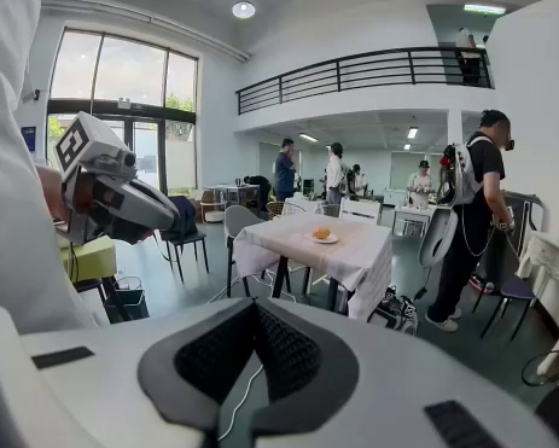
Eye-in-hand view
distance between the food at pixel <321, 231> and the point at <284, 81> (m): 4.6
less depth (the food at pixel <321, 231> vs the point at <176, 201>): food at pixel <321, 231>
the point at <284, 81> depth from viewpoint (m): 3.8
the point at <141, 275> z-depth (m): 1.7
